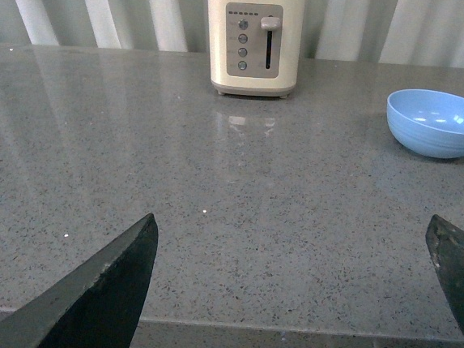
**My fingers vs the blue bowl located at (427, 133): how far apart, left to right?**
184 mm right

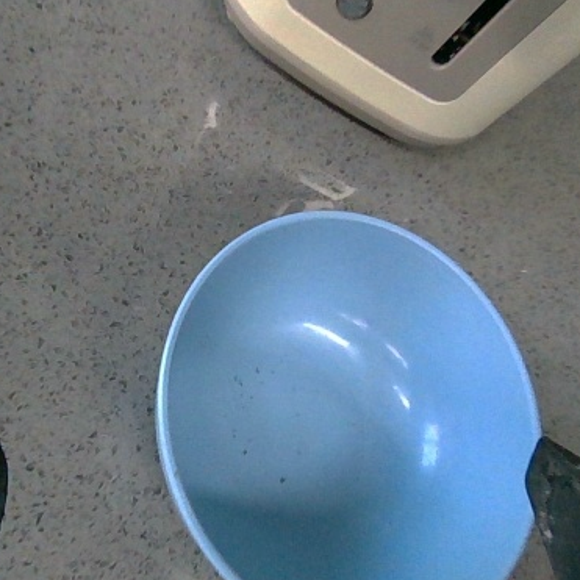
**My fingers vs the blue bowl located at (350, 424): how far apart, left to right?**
50 mm right

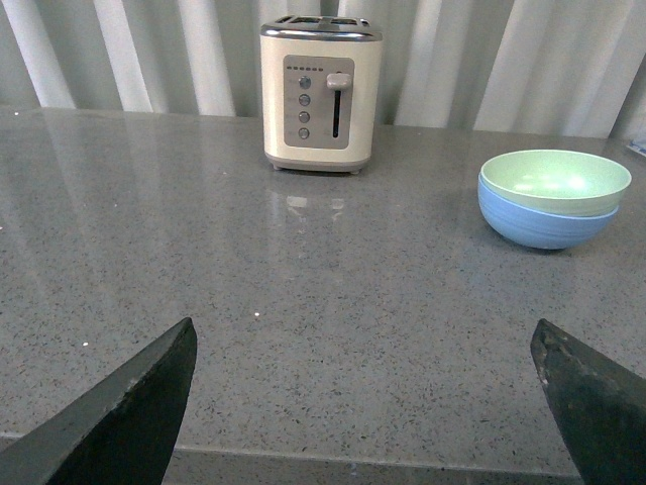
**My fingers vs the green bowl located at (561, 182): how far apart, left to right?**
261 mm right

